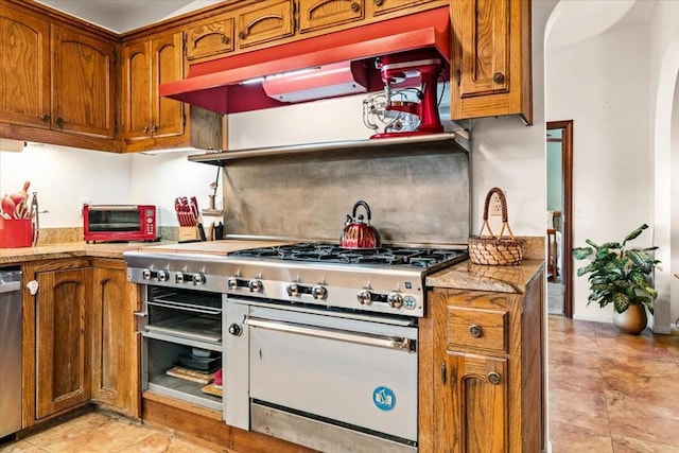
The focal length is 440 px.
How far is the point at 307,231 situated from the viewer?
8.19 ft

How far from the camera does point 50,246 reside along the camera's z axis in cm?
256

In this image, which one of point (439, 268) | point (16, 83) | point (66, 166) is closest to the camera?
point (439, 268)

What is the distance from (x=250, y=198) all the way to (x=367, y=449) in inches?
62.0

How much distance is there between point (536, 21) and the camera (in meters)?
1.91

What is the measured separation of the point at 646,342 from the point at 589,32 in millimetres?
2981

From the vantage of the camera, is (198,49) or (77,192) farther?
(77,192)

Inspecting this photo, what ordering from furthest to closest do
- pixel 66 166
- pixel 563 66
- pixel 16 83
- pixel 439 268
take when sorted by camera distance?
pixel 563 66
pixel 66 166
pixel 16 83
pixel 439 268

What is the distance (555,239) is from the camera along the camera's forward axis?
686 cm

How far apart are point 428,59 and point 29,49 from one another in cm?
215

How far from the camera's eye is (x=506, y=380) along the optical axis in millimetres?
1352

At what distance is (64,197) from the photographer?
283 cm

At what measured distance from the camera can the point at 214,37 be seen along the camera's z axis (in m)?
2.39

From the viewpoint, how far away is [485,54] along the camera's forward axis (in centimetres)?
171

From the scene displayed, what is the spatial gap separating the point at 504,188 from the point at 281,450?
4.91 ft

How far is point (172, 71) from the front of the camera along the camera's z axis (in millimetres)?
2590

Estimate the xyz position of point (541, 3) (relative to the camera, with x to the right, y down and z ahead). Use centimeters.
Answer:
(87, -96, 190)

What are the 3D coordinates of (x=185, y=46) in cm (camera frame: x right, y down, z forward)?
(-89, -104, 252)

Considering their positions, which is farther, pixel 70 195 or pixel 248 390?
pixel 70 195

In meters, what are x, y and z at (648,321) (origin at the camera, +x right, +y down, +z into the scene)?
(2.98, 0.92, 4.23)

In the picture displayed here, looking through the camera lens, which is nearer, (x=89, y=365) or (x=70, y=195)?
(x=89, y=365)

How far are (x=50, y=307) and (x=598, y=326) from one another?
4539 mm

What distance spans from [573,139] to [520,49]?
340cm
